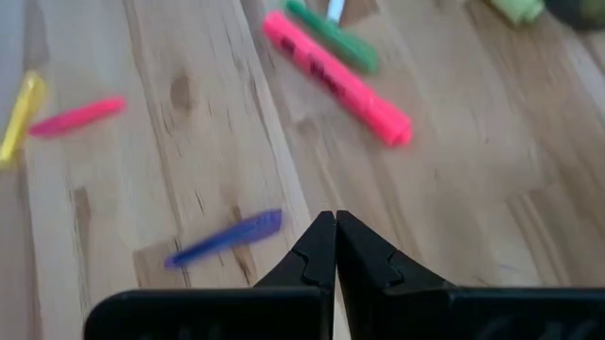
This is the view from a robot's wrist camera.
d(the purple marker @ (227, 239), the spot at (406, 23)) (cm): 18.1
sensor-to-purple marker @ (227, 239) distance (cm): 20.0
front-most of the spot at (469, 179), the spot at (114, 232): spot at (469, 179)
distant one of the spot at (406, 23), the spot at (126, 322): spot at (406, 23)
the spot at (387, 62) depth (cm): 19.3
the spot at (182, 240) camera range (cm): 20.8
